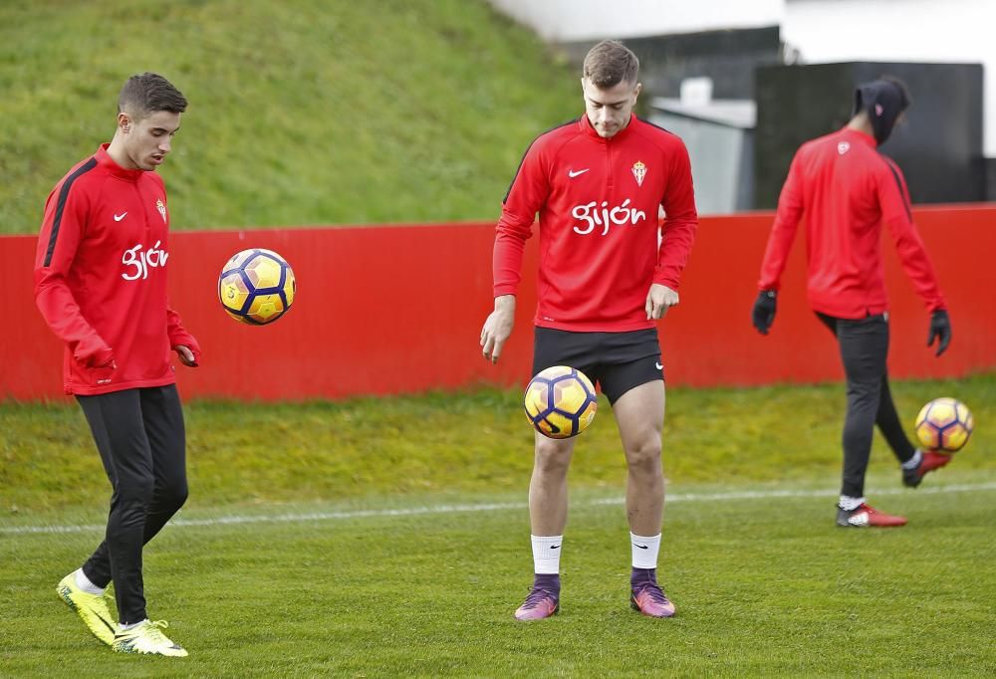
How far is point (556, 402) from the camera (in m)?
10.99
